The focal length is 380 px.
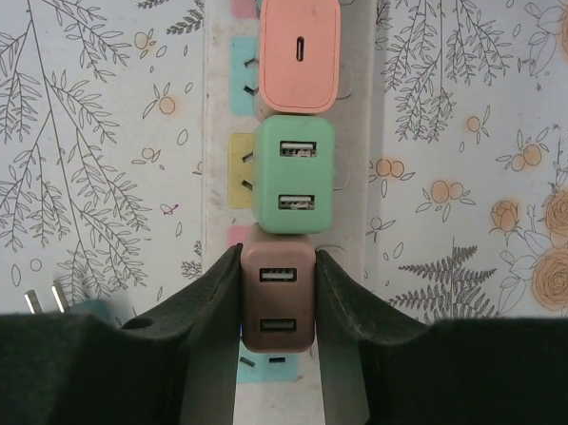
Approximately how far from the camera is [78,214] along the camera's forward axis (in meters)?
0.19

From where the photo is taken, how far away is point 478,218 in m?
0.22

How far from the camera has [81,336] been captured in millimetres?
34

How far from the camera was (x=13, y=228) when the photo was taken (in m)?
0.19

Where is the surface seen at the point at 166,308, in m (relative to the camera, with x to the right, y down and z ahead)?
(-0.027, 0.022, 0.085)

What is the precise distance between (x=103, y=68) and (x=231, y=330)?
158mm

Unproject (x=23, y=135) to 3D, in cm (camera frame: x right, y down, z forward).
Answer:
(-13.0, -3.8, 18.4)

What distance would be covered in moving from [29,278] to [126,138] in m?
0.09

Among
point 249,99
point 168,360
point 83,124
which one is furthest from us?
point 83,124

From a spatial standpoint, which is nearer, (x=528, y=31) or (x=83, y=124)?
(x=83, y=124)

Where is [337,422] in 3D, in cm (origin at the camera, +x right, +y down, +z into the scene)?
(1.1, 4.3, 7.7)

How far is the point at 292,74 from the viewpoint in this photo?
0.12 metres

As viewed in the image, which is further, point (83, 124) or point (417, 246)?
point (417, 246)

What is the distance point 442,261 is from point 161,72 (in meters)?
0.19

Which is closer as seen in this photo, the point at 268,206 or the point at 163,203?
the point at 268,206

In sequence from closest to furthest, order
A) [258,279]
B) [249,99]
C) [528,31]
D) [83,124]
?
[258,279]
[249,99]
[83,124]
[528,31]

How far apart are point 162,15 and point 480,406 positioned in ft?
0.68

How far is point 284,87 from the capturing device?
0.409 ft

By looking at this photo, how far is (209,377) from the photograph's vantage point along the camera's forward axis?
68 millimetres

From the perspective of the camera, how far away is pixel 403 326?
0.07 meters

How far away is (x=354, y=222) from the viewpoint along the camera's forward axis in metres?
0.18

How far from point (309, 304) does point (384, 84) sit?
135 mm

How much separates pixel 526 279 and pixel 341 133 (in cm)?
15.5
